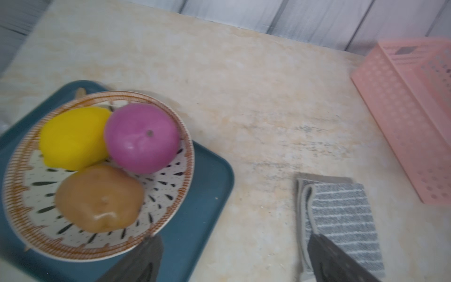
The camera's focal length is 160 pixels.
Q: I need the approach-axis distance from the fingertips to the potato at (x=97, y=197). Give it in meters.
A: 0.062 m in the pointing direction.
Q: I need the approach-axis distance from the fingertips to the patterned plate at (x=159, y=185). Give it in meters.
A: 0.113 m in the pointing direction.
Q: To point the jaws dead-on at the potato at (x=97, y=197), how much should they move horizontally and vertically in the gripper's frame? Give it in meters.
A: To line the gripper up with the potato at (x=97, y=197) in its own frame, it should move 0.138 m to the left and 0.032 m down.
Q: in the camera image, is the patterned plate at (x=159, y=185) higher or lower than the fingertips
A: In the camera image, the patterned plate at (x=159, y=185) appears higher than the fingertips.
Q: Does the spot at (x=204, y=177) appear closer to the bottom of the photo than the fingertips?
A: No.
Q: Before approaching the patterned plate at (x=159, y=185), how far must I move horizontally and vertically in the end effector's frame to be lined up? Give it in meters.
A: Aligning the claw with the patterned plate at (x=159, y=185) in the gripper's frame takes 0.098 m to the left and 0.060 m down.
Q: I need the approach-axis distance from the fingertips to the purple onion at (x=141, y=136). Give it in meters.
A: 0.100 m in the pointing direction.
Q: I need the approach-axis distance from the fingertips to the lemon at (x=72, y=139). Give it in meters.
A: 0.105 m in the pointing direction.
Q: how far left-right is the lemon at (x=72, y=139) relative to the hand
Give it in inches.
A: For the lemon at (x=72, y=139): 7.1 in to the left.
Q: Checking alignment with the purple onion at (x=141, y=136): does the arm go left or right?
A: My answer: left.
